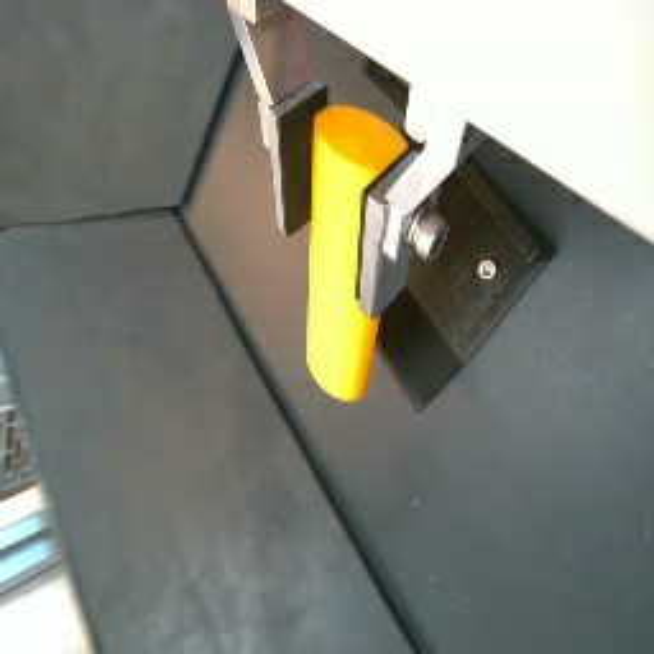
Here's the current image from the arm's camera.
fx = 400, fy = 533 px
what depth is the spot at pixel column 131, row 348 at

approximately 15.5 in

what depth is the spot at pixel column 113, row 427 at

approximately 14.6 in

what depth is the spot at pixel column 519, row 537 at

approximately 10.3 in

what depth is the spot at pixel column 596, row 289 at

approximately 8.9 in

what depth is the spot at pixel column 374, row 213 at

approximately 4.1 in

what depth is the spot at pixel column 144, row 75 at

approximately 14.8 in

